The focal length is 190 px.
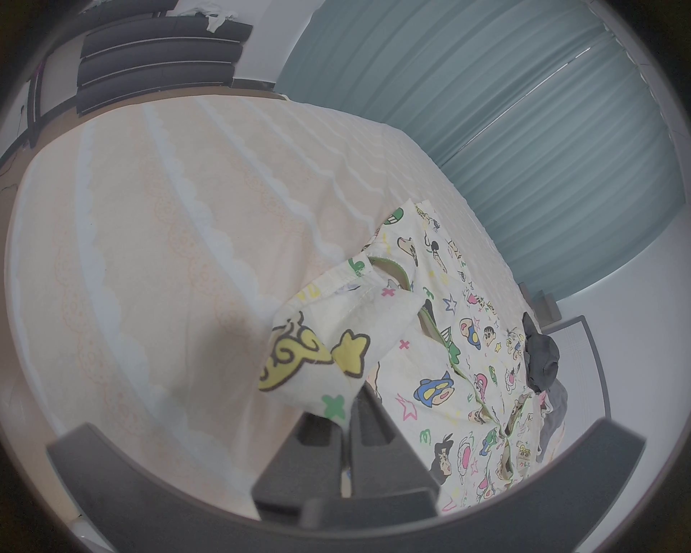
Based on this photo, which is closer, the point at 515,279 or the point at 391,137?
the point at 391,137

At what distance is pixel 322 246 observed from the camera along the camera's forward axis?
0.526 ft

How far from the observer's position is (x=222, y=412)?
0.069 metres

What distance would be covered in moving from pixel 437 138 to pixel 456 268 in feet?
4.262

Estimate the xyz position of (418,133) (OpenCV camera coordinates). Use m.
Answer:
(0.529, -1.034, 1.095)

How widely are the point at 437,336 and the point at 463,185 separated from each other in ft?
4.768

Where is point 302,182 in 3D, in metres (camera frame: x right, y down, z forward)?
(-0.046, -0.102, 0.187)

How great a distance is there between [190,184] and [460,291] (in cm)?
34.6

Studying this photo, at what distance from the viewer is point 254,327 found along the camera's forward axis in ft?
0.331

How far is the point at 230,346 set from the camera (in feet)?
0.290

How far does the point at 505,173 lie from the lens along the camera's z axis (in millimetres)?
945

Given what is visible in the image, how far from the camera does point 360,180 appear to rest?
269mm

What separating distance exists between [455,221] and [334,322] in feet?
1.913

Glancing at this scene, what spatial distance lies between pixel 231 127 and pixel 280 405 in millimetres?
281

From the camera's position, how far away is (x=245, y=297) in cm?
10.5

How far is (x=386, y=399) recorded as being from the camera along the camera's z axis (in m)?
0.116

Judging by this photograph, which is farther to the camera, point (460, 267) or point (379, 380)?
point (460, 267)

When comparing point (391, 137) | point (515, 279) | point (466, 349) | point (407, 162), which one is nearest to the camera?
point (466, 349)

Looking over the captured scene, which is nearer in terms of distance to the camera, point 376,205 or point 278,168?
point 278,168

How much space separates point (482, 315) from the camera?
0.285 metres

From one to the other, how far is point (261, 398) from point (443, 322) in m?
0.207

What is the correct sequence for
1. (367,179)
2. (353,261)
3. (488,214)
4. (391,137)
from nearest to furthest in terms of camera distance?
(353,261), (367,179), (391,137), (488,214)

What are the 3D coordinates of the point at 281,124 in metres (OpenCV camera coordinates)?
(-0.097, -0.233, 0.229)
